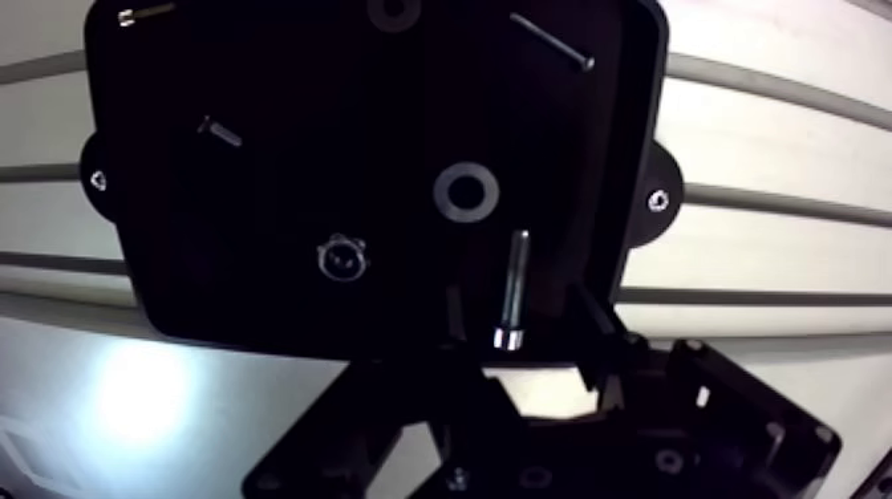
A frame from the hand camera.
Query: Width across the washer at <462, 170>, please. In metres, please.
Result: About 0.024 m.
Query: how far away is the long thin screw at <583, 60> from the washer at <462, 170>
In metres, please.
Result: About 0.057 m.
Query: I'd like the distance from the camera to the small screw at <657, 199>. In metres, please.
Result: About 0.177 m.
